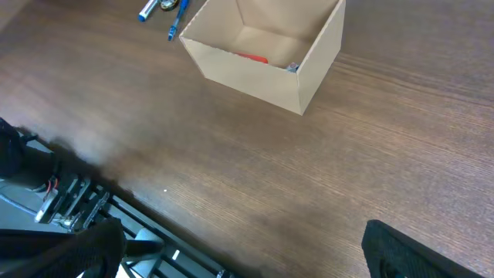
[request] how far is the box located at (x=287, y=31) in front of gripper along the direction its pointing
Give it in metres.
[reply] 0.400 meters.
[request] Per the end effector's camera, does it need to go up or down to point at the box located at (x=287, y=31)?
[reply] Up.
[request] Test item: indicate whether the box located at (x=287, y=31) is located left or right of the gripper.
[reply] Right.
